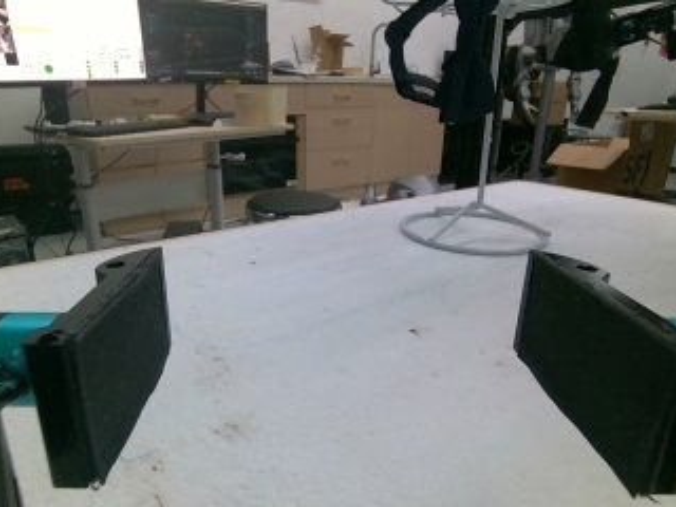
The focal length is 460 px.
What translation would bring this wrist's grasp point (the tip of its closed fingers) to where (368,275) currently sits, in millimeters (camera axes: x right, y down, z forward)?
(23, 10, 245)

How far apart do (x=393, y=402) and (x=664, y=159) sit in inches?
105.31

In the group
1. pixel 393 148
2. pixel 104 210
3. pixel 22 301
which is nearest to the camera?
pixel 22 301

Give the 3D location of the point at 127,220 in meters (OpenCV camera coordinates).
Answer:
(-1.178, -0.184, 2.474)

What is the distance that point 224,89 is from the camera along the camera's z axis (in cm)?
212.9

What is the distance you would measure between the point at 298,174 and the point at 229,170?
1.665 ft

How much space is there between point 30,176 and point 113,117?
1.809ft

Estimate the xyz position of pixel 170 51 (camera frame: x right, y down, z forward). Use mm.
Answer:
(-650, -780, 1716)

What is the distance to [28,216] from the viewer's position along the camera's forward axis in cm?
233.0

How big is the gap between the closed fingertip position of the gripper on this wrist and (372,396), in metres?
0.12

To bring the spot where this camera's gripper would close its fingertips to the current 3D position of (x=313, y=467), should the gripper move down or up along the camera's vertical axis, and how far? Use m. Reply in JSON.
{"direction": "down", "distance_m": 0.075}

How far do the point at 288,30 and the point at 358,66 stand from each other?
61.6 cm

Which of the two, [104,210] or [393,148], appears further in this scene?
[393,148]

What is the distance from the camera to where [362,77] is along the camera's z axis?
3.05 meters

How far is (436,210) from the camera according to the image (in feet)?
1.75

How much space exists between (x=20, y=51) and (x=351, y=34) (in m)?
2.44

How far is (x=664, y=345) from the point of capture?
6.6 cm

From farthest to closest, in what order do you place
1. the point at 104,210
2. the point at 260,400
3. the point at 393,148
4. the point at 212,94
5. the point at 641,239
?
the point at 393,148, the point at 212,94, the point at 104,210, the point at 641,239, the point at 260,400

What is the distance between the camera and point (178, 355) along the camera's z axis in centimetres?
24.2

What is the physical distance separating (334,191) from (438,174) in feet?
3.26

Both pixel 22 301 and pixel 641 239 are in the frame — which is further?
pixel 641 239

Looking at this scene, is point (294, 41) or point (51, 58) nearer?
point (51, 58)

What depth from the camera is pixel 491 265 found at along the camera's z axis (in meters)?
0.39

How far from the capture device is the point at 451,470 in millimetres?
178

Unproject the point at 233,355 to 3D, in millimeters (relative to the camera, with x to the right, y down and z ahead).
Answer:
(-57, 55, 245)

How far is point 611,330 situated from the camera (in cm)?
7.6

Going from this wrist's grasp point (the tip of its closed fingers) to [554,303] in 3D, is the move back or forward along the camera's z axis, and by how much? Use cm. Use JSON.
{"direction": "back", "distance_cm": 2.1}
